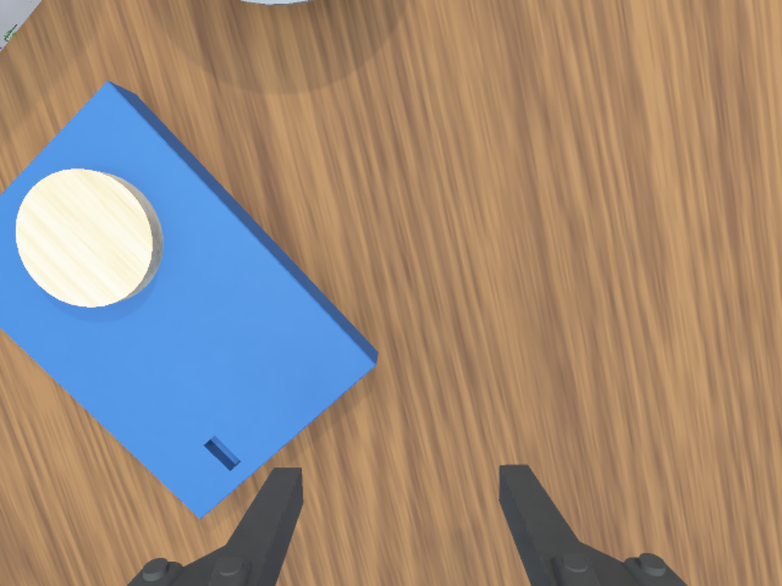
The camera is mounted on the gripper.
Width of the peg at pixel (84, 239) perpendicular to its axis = 0.047m
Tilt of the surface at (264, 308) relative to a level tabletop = 0 deg
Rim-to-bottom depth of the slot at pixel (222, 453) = 0.006m
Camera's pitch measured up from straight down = 9 deg
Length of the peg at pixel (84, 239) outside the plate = 0.008m
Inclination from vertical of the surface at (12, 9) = 0 deg
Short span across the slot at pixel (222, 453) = 0.006m
